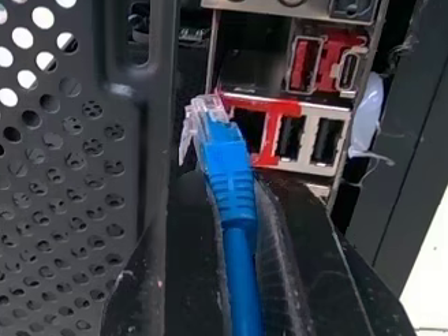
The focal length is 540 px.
Q1. How far is point [182, 161] from me, looking through this camera?
Options: 13.6 cm | 6.8 cm | 3.4 cm | 27.3 cm
A1. 13.6 cm

Q2. Does point [171, 193] or point [290, 66] sit farther from the camera?
Options: point [171, 193] | point [290, 66]
A2. point [290, 66]

Q3. Where along the depth axis is point [415, 133], counting from the camera?
Options: 13.0 cm | 9.2 cm | 18.3 cm
A3. 13.0 cm

Q4. How far does the camera sit from point [160, 5]?
Options: 35.5 cm | 62.9 cm | 11.3 cm | 20.0 cm
A4. 11.3 cm

Q5. does point [110, 130] sit further than 10 cm away from the lens
Options: No | Yes
A5. Yes

